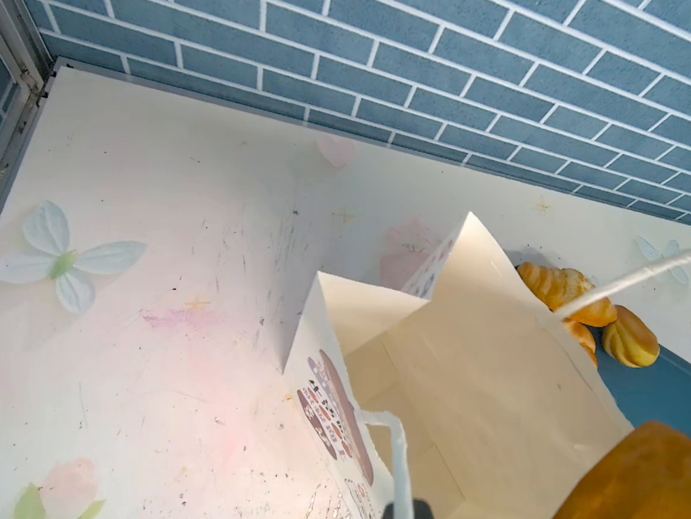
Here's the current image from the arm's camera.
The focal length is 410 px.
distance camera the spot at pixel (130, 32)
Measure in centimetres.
50.9 cm
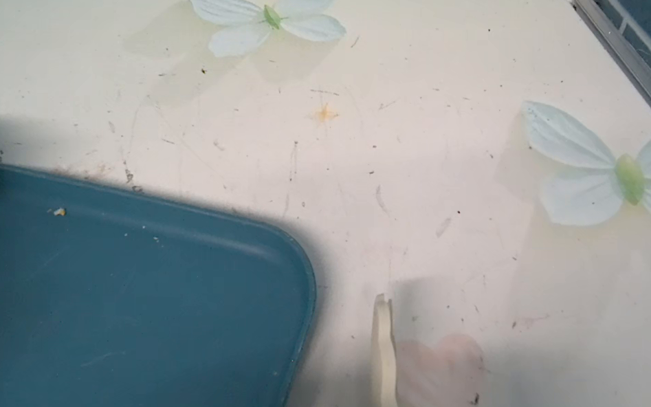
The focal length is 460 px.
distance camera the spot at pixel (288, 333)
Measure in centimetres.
17.8 cm
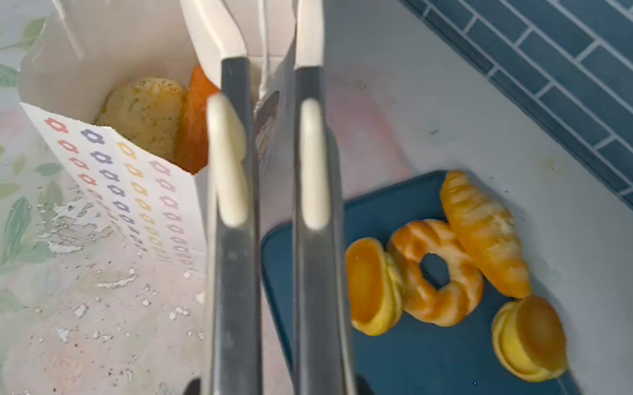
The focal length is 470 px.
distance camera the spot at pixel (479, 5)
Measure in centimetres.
61.5 cm
